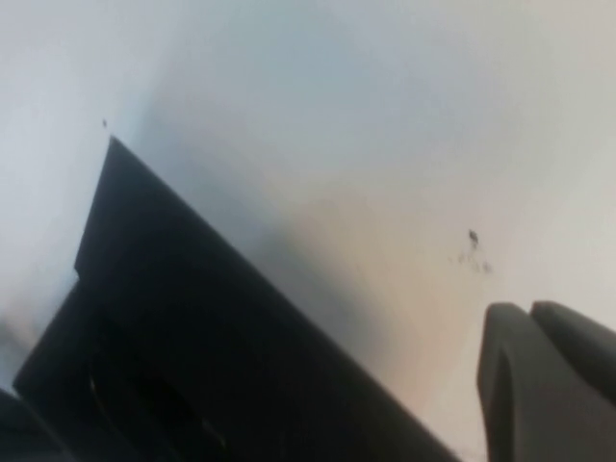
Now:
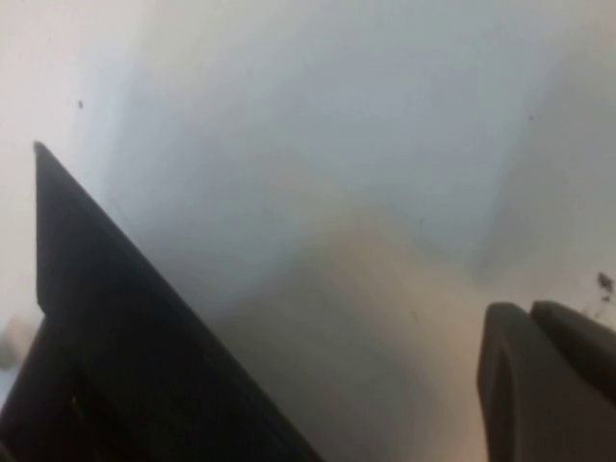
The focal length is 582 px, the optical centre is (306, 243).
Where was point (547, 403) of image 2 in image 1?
on the gripper
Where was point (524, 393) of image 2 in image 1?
on the gripper
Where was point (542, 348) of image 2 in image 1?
on the gripper
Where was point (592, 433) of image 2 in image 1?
on the gripper
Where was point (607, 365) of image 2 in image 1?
on the gripper
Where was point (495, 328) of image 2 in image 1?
on the gripper
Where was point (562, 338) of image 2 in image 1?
on the gripper
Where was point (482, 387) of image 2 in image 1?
on the gripper
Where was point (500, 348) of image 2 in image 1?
on the gripper
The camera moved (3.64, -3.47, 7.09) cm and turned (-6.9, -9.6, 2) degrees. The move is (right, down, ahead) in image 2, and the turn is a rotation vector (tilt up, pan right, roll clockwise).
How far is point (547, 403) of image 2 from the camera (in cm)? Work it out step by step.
Same point in image 1: it moves with the camera, so can't triangulate
Estimated depth ≈ 7.6 cm
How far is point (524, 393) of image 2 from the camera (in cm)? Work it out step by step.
Same point in image 1: it moves with the camera, so can't triangulate
Estimated depth ≈ 8.2 cm
